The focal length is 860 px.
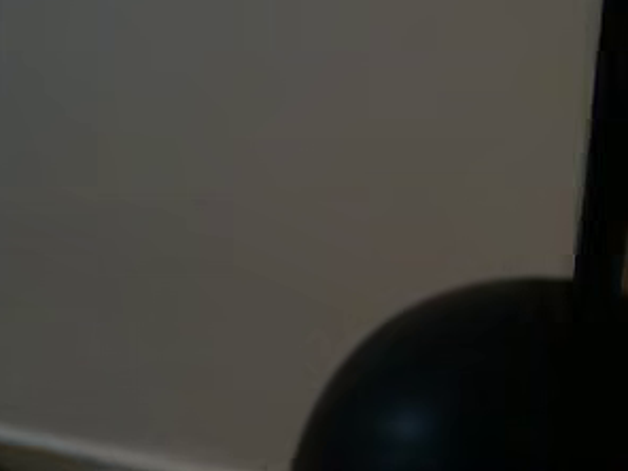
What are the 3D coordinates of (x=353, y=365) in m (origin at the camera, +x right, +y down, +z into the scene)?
(0.003, 0.010, 0.064)

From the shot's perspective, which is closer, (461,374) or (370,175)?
(461,374)

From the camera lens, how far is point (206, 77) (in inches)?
21.60

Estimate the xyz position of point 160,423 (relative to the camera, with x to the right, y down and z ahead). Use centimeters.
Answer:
(-13.7, 16.8, 77.3)

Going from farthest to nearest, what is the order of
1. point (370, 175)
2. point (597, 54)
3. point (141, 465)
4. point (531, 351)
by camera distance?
point (141, 465) > point (370, 175) > point (597, 54) > point (531, 351)

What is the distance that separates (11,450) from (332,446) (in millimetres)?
879

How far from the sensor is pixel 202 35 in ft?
1.746

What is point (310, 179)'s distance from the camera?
56.7 cm

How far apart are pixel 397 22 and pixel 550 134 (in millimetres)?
108

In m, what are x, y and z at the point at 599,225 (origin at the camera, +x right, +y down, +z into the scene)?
(0.172, -0.006, 0.513)

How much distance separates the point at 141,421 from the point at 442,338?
2.491 ft

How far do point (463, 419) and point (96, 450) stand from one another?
0.822 m

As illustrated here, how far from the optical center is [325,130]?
54.3 centimetres

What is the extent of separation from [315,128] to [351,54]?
0.187 ft

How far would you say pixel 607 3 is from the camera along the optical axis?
0.444 metres

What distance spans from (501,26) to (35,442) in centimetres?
61.4

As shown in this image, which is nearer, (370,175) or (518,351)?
(518,351)

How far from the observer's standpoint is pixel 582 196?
508mm

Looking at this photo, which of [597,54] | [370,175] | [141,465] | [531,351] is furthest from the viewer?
[141,465]

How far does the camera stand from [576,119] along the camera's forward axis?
1.588ft

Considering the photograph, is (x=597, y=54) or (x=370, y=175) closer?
(x=597, y=54)

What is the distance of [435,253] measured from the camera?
0.568 m

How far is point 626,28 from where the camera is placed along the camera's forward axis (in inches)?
17.68
